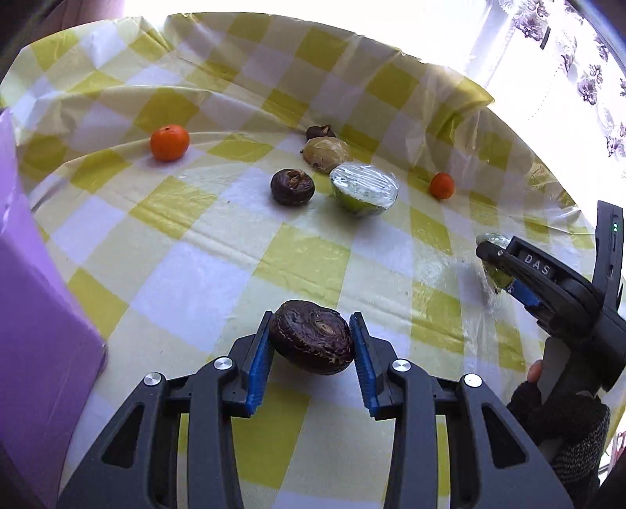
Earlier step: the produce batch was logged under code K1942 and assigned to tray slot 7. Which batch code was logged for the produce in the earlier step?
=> Batch code K1942
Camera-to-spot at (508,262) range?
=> I'd estimate 143 mm.
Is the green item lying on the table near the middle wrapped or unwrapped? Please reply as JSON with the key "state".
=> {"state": "wrapped"}
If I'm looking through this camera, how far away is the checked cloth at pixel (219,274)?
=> I'd estimate 141 mm.
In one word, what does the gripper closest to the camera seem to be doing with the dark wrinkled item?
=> Grasping
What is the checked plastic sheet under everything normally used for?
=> It is used to cover a table and protect it from spills and dirt.
